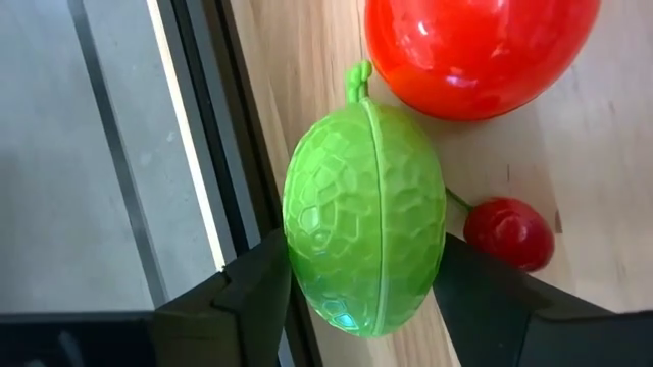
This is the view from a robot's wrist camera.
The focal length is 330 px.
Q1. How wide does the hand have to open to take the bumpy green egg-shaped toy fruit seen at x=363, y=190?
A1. Around 4.3 centimetres.

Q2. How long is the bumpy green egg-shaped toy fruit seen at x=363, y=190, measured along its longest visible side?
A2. Around 7.9 centimetres.

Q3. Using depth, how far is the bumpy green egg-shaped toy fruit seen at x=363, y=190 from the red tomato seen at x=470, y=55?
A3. Around 3.8 centimetres.

